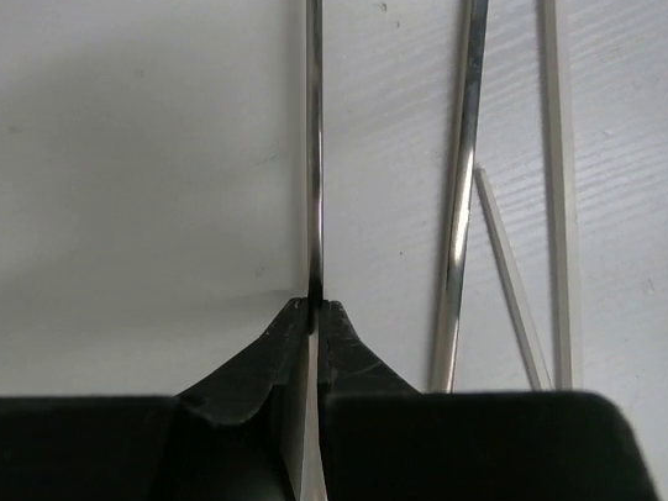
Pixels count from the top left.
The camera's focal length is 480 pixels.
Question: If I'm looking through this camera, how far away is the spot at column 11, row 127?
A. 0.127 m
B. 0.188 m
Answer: A

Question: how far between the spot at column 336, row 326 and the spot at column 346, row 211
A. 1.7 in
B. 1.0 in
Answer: A

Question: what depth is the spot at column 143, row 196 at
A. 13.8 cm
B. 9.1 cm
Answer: A

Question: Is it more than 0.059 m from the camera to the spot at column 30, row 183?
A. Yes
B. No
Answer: A

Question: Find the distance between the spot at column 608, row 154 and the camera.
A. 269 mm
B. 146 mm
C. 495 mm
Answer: B

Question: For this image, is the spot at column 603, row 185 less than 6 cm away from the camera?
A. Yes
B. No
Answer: B

